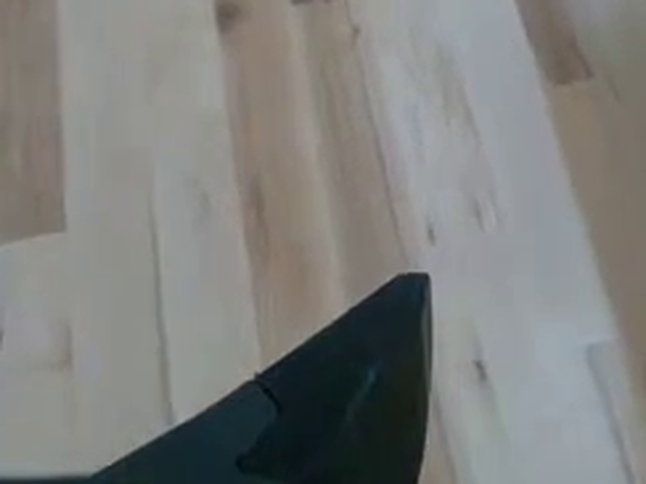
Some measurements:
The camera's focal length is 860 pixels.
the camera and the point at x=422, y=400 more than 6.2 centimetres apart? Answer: yes
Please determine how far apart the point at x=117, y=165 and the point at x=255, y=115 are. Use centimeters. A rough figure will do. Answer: roughly 8 centimetres
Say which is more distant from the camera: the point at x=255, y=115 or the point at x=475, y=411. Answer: the point at x=255, y=115
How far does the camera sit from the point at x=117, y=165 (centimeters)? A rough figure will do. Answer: roughly 48 centimetres
